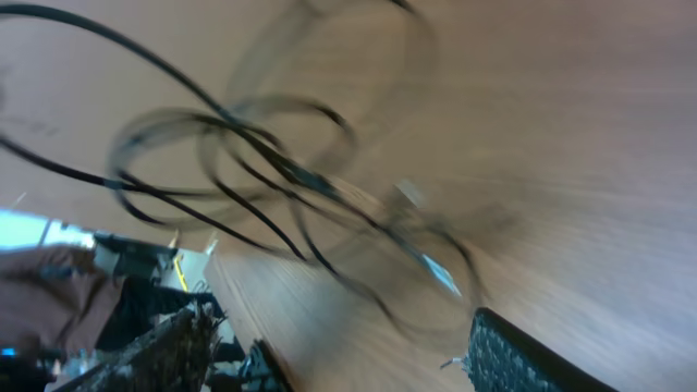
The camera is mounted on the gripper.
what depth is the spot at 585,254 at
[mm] 356
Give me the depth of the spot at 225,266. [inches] 36.9
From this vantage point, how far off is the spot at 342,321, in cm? 57.7
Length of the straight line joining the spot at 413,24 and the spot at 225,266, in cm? 73.1
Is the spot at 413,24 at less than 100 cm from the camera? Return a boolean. true
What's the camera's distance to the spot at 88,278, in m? 1.586
